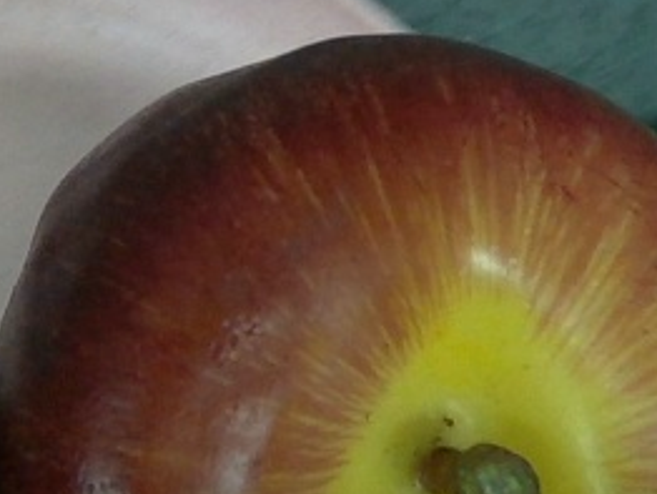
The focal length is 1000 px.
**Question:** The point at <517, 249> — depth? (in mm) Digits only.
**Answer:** 77

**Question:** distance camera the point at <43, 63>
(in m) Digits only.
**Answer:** 0.192

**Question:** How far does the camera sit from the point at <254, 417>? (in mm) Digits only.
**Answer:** 71

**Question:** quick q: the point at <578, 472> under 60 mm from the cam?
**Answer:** no

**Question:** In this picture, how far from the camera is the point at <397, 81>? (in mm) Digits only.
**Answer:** 82

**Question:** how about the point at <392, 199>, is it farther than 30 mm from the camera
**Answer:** yes

